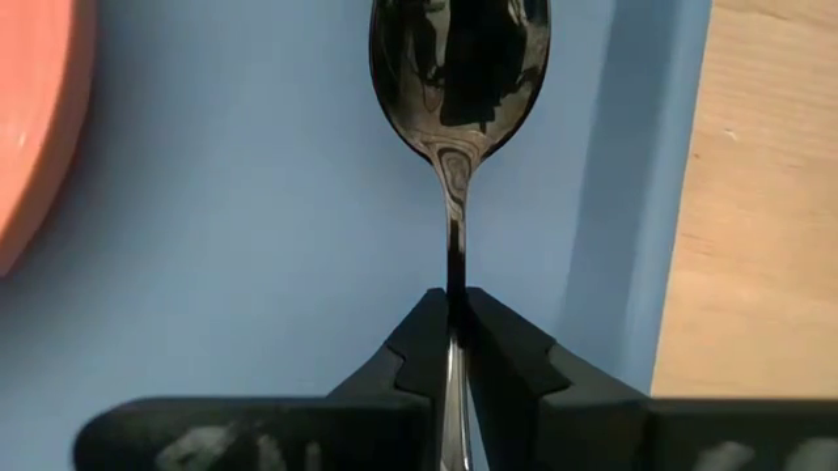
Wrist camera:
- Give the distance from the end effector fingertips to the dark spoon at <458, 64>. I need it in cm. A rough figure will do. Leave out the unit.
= 6
